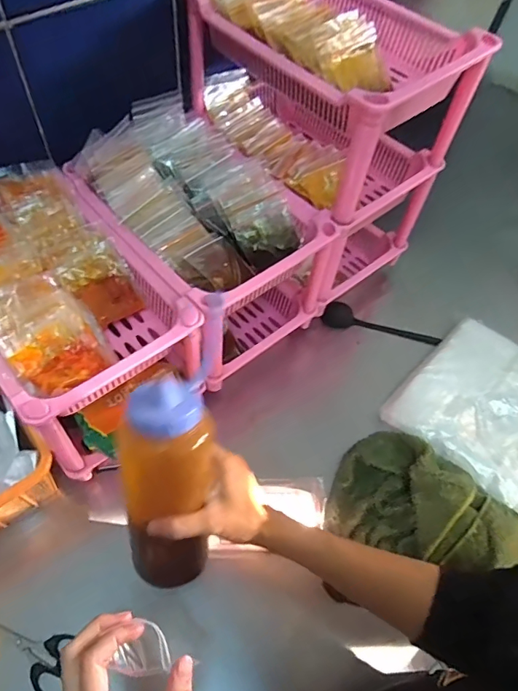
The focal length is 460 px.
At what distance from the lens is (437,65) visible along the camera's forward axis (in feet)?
1.93

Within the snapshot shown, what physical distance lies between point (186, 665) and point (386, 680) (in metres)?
0.27

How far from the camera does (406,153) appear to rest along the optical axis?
0.68 m

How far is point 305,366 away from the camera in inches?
28.62

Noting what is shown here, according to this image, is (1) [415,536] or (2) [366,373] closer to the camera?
(1) [415,536]

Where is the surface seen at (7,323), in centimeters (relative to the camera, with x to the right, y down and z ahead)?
(-24.4, -2.0, 43.4)

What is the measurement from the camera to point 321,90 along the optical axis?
491 millimetres

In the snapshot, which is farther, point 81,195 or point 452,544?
point 81,195

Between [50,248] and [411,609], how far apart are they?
1.709ft

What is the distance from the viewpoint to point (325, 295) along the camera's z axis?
66.7cm

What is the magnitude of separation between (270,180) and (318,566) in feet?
1.46

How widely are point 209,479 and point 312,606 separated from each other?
252mm

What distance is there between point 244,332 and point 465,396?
0.32 meters

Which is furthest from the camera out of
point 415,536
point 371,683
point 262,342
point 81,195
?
point 262,342

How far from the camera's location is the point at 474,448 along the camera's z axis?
58.5cm

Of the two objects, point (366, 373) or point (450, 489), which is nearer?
point (450, 489)

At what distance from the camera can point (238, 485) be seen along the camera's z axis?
41.9cm

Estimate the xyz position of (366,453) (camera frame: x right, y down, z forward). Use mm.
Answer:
(135, 138, 581)

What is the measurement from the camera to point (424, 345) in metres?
0.72

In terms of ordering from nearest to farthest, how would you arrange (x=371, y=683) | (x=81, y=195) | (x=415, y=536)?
(x=371, y=683), (x=415, y=536), (x=81, y=195)

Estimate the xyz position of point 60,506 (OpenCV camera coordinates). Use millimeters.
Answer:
(-247, 202, 541)

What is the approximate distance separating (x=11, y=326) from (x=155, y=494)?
216mm

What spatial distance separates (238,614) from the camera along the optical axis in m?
0.50
